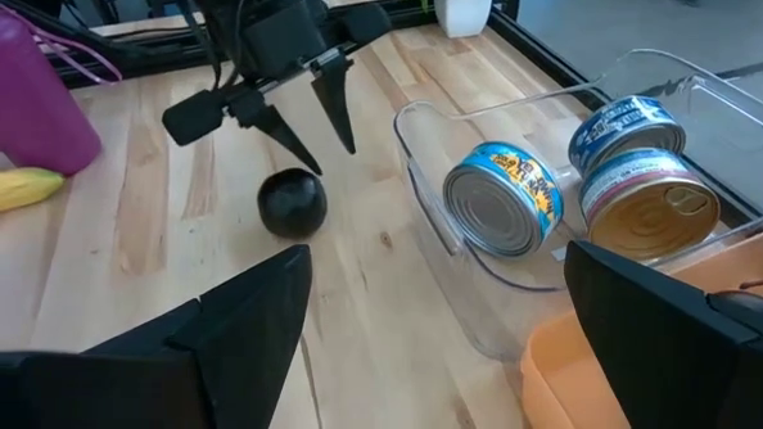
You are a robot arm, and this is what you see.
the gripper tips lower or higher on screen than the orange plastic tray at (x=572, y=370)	higher
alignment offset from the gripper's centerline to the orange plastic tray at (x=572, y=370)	right: 9.4 cm and down: 14.4 cm
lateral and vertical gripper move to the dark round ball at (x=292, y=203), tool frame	left: 10.0 cm and down: 6.3 cm
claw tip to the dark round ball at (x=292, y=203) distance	23.4 cm
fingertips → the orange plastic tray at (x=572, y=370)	20.7 cm
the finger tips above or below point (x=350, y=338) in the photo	above
